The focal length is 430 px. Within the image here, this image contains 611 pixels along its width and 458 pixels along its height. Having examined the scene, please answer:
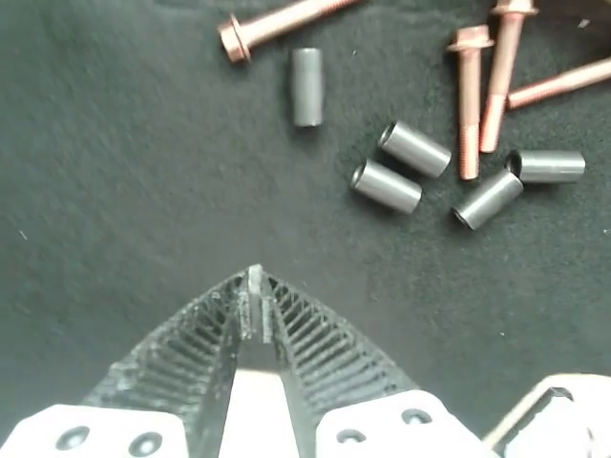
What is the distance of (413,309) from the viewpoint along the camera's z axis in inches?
9.72

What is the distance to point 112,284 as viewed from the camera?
0.744ft

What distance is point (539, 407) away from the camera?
26.7 centimetres

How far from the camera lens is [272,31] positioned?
0.192 metres

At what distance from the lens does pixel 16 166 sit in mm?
203

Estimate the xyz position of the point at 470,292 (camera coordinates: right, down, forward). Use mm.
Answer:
(98, 40, 245)

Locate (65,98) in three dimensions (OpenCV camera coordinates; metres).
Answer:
(-0.104, -0.055, 0.195)

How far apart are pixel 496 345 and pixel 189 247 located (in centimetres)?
18.6

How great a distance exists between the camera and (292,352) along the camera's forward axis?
0.099m

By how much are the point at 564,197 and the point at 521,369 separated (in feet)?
0.350

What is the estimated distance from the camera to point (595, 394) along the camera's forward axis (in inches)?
10.39

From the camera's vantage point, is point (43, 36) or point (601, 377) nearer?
point (43, 36)

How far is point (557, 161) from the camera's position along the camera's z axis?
0.216 meters

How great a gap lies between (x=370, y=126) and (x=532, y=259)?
11.9 centimetres

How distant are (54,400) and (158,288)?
3.77 inches

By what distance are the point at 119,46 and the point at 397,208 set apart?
0.148 meters

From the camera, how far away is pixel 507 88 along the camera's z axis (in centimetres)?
20.4

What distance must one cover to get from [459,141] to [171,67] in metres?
0.142

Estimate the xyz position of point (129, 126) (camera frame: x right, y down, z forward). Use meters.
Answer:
(-0.077, -0.044, 0.202)
